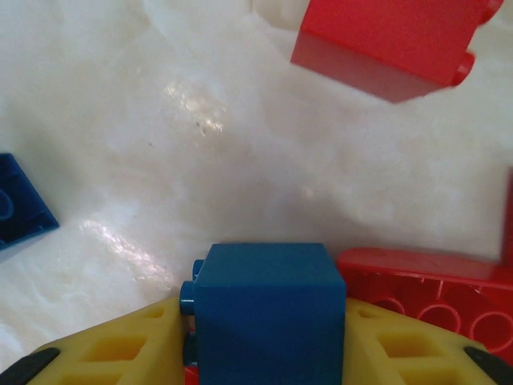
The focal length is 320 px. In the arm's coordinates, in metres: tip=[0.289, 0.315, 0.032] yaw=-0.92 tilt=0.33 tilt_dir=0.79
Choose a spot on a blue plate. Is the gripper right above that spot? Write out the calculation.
Blue plate: at (20, 212)
Going straight down, the gripper lands at: (258, 315)
Offset right in the image ≈ -0.083 m
Offset up in the image ≈ 0.028 m
Image right, in the arm's axes = (cos(yaw), sin(yaw)) = (cos(-0.92), sin(-0.92)) = (0.606, -0.796)
Image up, in the arm's axes = (-sin(yaw), cos(yaw)) = (0.796, 0.606)
Move = offset right · image right + offset up · image up = -0.083 · (0.606, -0.796) + 0.028 · (0.796, 0.606) = (-0.028, 0.083) m
New position = tip + move = (0.289, 0.315) + (-0.028, 0.083) = (0.261, 0.398) m
Distance to move = √((-0.028)² + 0.083²) = 0.088 m
Lined up (within 0.02 m)? 0.088 ≥ 0.02, so no
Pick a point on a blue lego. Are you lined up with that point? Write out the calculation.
Blue lego: at (268, 305)
Going straight down, the gripper lands at: (258, 315)
Offset right in the image ≈ 0.002 m
Offset up in the image ≈ 0.011 m
Image right, in the arm's axes = (cos(yaw), sin(yaw)) = (cos(-0.92), sin(-0.92)) = (0.606, -0.796)
Image up, in the arm's axes = (-sin(yaw), cos(yaw)) = (0.796, 0.606)
Move = offset right · image right + offset up · image up = 0.002 · (0.606, -0.796) + 0.011 · (0.796, 0.606) = (0.010, 0.005) m
New position = tip + move = (0.289, 0.315) + (0.010, 0.005) = (0.299, 0.320) m
Distance to move = √(0.010² + 0.005²) = 0.011 m
Lined up (within 0.02 m)? 0.011 < 0.02, so yes
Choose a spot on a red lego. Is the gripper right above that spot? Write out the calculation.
Red lego: at (397, 40)
Going straight down, the gripper lands at: (258, 315)
Offset right in the image ≈ 0.032 m
Offset up in the image ≈ 0.074 m
Image right, in the arm's axes = (cos(yaw), sin(yaw)) = (cos(-0.92), sin(-0.92)) = (0.606, -0.796)
Image up, in the arm's axes = (-sin(yaw), cos(yaw)) = (0.796, 0.606)
Move = offset right · image right + offset up · image up = 0.032 · (0.606, -0.796) + 0.074 · (0.796, 0.606) = (0.078, 0.019) m
New position = tip + move = (0.289, 0.315) + (0.078, 0.019) = (0.367, 0.334) m
Distance to move = √(0.078² + 0.019²) = 0.080 m
Lined up (within 0.02 m)? 0.080 ≥ 0.02, so no
